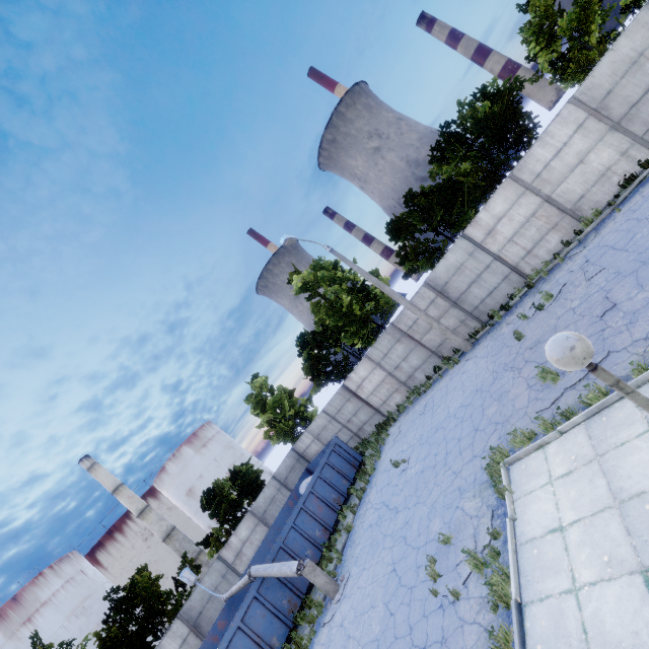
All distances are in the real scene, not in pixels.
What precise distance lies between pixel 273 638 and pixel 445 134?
77.7 feet

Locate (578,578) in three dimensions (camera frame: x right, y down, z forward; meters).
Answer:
(3.80, 3.80, 4.86)

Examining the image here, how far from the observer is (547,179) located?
43.1 feet

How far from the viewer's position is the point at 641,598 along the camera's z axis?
4062 mm

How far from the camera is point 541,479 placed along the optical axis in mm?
6727

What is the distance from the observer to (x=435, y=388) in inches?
658

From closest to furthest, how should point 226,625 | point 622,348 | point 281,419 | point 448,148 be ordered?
point 622,348 → point 226,625 → point 448,148 → point 281,419

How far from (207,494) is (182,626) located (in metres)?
8.99

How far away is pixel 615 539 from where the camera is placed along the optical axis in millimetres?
4762

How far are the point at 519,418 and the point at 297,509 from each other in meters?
11.4

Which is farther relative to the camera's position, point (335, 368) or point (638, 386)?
point (335, 368)

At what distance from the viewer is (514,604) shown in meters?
5.30

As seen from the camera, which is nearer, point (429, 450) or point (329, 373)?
point (429, 450)

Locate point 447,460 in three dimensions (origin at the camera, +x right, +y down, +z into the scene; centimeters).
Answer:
(405, 449, 1068)

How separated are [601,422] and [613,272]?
543cm

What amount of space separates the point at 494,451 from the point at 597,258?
741 cm

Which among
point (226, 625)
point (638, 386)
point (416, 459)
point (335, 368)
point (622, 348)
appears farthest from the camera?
point (335, 368)

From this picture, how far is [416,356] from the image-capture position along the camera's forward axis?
18.6 m

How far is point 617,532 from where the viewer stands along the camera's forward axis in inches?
189

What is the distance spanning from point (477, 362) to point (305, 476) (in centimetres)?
1396

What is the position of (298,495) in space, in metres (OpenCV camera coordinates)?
(-1.64, 10.86, 20.62)

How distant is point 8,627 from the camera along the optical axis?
31859 millimetres

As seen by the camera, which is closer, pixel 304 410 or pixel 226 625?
pixel 226 625
